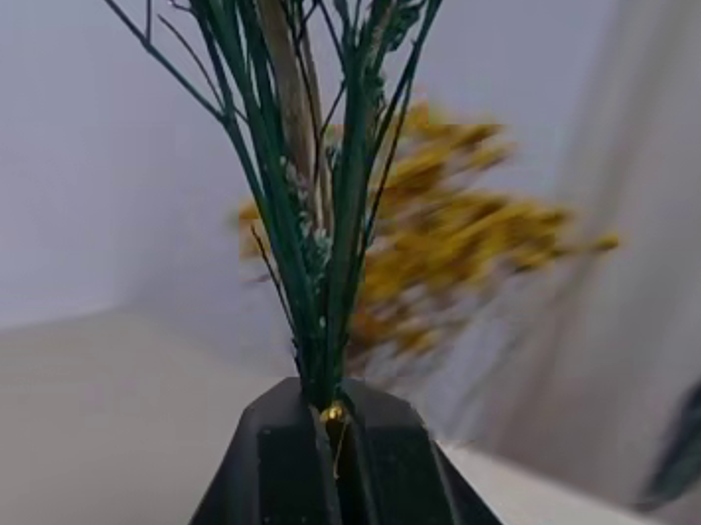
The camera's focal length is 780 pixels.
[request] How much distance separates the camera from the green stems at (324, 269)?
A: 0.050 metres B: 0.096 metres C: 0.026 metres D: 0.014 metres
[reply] B
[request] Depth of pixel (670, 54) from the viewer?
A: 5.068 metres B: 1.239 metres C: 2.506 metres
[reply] B
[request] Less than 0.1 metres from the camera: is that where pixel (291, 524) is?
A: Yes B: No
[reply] A
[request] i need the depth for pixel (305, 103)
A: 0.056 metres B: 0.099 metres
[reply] B
